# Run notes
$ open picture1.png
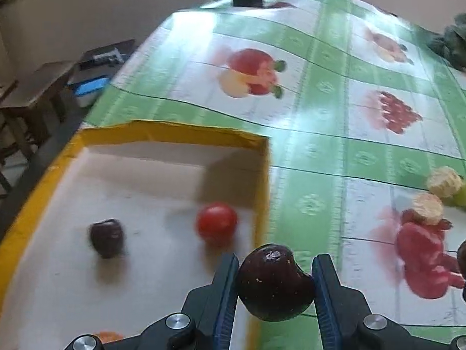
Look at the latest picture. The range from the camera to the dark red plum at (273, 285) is eleven centimetres.
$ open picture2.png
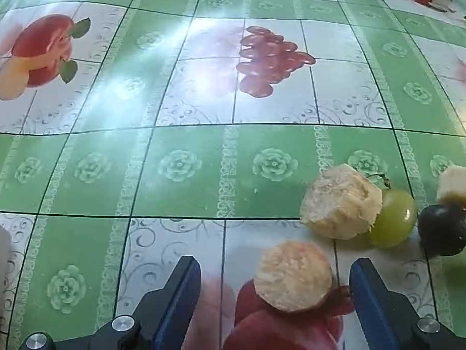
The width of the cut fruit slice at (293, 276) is three centimetres.
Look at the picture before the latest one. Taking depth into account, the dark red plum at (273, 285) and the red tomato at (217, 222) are twelve centimetres apart.
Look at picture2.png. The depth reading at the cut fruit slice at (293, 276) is twelve centimetres.
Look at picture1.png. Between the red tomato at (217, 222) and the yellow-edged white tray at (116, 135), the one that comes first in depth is the red tomato.
